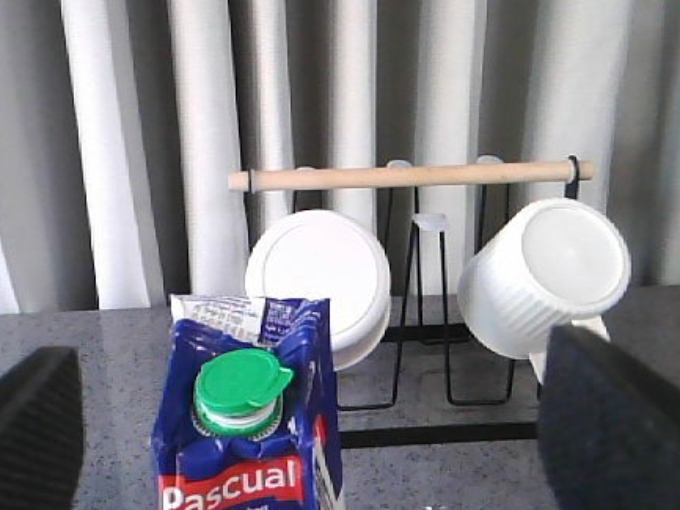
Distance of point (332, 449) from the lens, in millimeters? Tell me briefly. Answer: It's about 313 millimeters away.
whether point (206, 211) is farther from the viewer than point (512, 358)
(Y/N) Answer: Y
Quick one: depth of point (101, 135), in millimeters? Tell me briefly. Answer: 624 millimeters from the camera.
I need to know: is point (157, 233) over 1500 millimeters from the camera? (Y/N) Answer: N
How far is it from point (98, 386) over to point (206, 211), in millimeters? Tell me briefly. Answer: ~166 millimeters
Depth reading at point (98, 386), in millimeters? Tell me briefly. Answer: Estimated at 602 millimeters.
